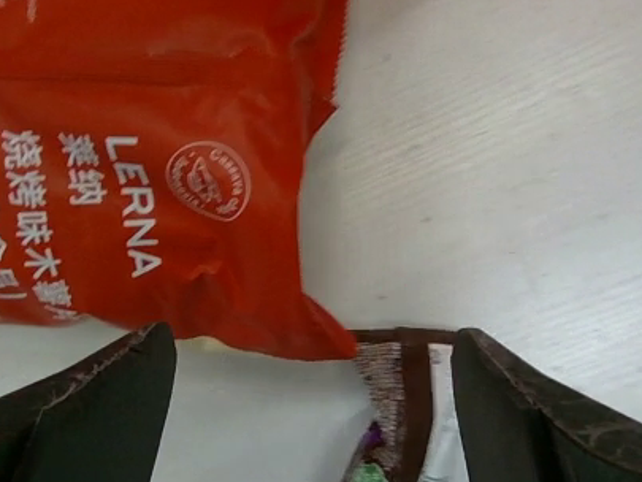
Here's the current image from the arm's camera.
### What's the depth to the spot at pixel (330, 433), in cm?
26.5

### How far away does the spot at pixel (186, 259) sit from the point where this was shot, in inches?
8.1

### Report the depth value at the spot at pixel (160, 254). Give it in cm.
20.3

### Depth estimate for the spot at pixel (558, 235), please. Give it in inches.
10.0

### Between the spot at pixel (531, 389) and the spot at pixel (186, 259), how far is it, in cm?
13.3

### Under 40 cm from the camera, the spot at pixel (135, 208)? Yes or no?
yes

